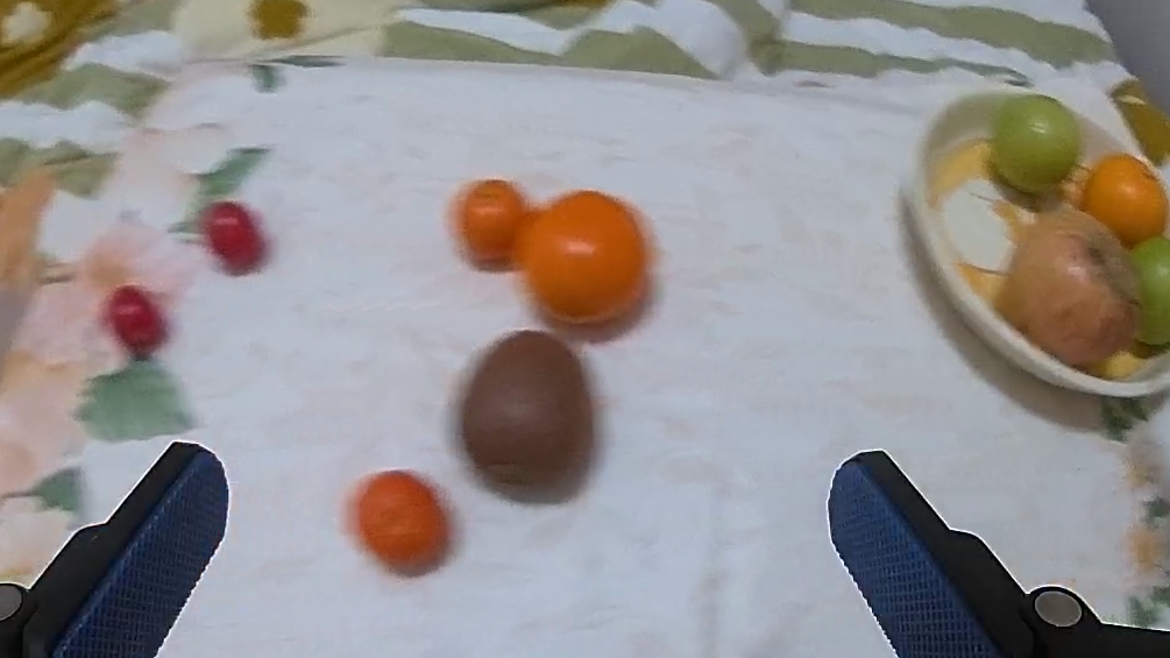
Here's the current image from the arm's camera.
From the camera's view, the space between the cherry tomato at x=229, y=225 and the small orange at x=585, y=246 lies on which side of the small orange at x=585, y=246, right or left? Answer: left
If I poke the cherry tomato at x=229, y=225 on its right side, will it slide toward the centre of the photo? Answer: no
